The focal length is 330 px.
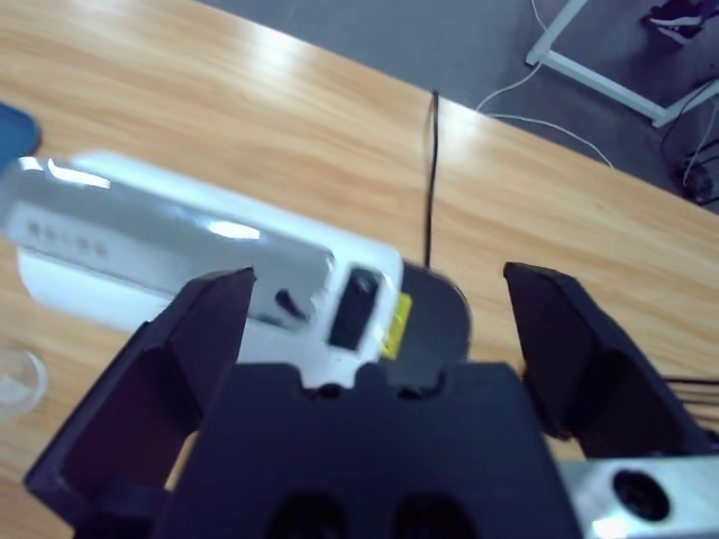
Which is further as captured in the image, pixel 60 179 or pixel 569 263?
pixel 569 263

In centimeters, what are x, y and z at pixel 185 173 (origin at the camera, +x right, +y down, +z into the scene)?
(-21.6, -13.2, 39.2)

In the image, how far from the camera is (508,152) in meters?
0.482

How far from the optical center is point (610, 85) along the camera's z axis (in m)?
1.548

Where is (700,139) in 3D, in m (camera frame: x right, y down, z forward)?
(1.706, -0.751, 1.655)

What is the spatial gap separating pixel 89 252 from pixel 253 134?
0.307 m

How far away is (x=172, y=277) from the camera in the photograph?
167 mm

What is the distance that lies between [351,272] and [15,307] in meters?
0.390

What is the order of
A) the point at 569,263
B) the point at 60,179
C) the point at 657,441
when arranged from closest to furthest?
1. the point at 657,441
2. the point at 60,179
3. the point at 569,263

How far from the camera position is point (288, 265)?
7.00 inches

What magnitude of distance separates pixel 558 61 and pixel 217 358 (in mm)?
1972

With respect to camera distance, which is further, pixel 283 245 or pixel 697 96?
pixel 697 96

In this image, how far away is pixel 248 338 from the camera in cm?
17.5

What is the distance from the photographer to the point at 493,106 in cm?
145.4

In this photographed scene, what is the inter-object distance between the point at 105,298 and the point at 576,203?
0.557m

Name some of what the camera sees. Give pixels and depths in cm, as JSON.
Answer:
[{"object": "coffee machine", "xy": [202, 246], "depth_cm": 17.2}]

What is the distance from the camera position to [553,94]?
1.529 m

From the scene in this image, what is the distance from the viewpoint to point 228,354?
3.93 inches
